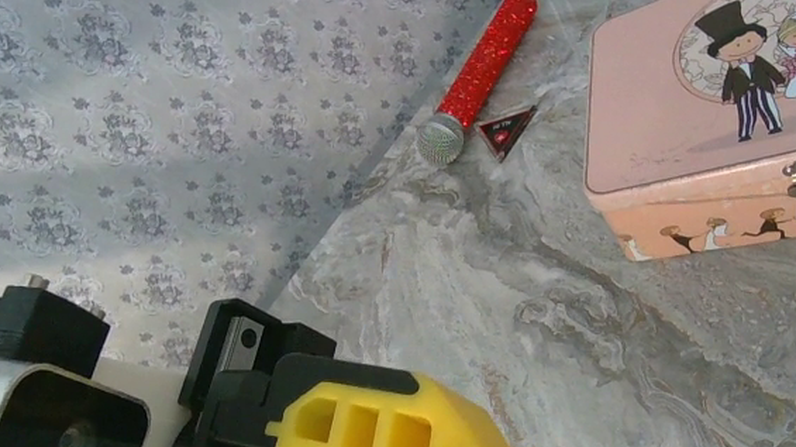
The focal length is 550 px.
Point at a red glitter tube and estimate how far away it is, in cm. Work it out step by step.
Pixel: (441, 138)
Edges: (463, 67), (494, 84)
Apparent size = √((494 - 463)² + (84 - 67)²) = 35 px
Real size ≈ 3.8 cm
Distance = focal length · real size / apparent size = 550 · 3.8 / 35 = 59.7 cm
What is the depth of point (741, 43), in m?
0.35
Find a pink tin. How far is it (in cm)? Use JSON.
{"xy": [726, 82], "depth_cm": 34.1}
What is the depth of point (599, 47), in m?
0.42
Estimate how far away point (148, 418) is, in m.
0.14
